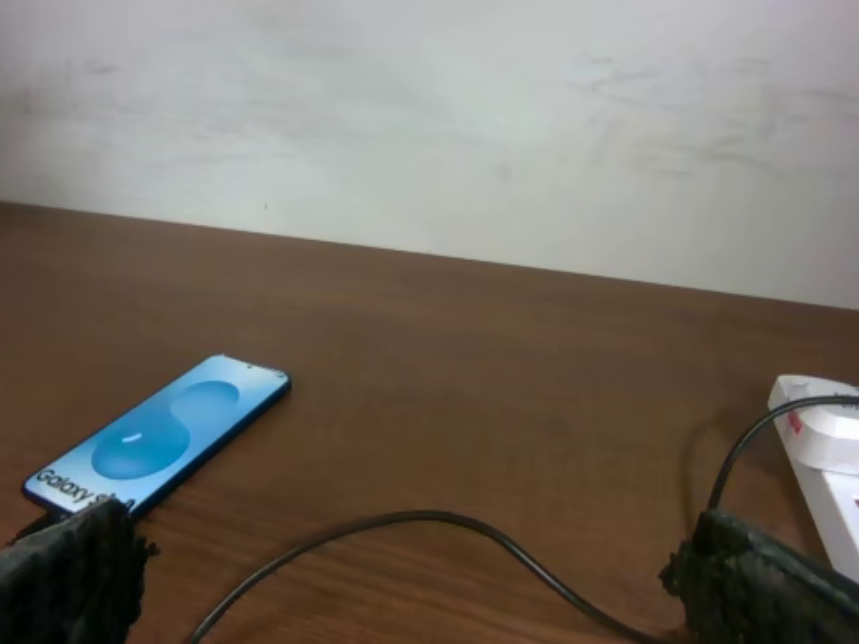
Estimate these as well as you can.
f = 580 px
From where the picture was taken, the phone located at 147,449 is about 34.7 cm away.
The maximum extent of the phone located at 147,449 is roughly 15.6 cm.
